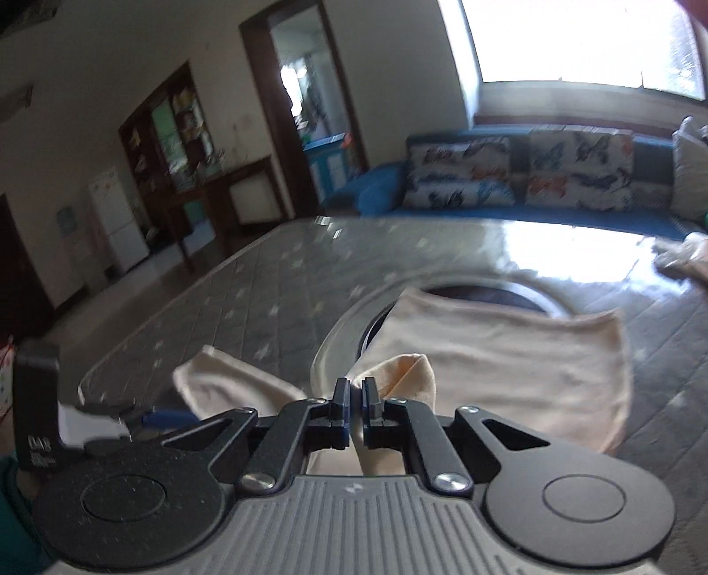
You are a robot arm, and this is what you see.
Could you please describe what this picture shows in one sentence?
A black gripper reaches over a dark, shiny table where a cream-coloured cloth is spread out, with a blue sofa, patterned cushions and a bright window in the background of a room.
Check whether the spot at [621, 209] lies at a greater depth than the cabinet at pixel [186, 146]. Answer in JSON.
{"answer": false}
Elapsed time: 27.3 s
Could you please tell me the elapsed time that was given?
27.3 s
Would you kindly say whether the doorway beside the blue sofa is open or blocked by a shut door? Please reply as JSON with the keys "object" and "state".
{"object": "doorway", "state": "open"}
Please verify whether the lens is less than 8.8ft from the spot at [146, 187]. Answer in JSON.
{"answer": false}
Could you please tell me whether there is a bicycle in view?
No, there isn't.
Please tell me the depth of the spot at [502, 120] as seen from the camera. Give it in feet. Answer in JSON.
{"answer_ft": 5.8}
